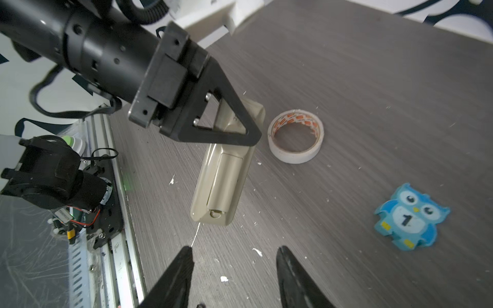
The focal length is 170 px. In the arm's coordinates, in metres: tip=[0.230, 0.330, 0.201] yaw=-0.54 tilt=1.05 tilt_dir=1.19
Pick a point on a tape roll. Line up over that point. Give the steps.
Tape roll: pixel (293, 157)
Going straight down, the gripper lands at: (266, 265)
Error right in the picture ≈ 0.060 m
Error up in the picture ≈ 0.140 m
Picture right, in the arm's axes = (cos(yaw), sin(yaw)) = (cos(-0.54), sin(-0.54)) = (0.858, -0.514)
Picture up, in the arm's axes = (-sin(yaw), cos(yaw)) = (0.514, 0.858)
Move = error right × picture right + error up × picture up = 0.060 × (0.858, -0.514) + 0.140 × (0.514, 0.858) = (0.123, 0.089) m
Target = tip + move = (0.230, 0.330) + (0.123, 0.089) = (0.353, 0.419) m
Length of the move = √(0.123² + 0.089²) = 0.152 m
Lined up to begin with (within 0.02 m)? 0.152 ≥ 0.02, so no
